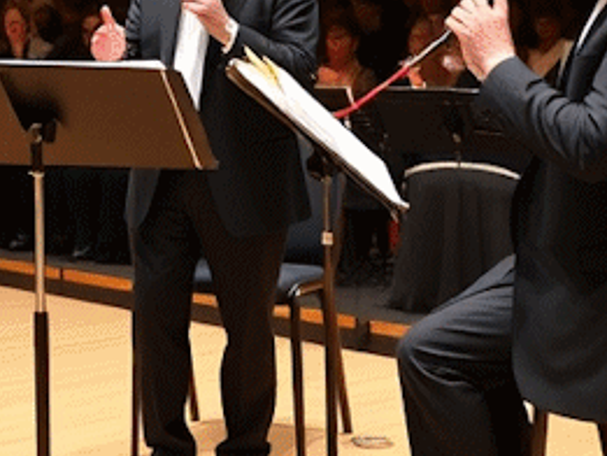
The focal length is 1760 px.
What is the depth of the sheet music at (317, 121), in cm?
273.6
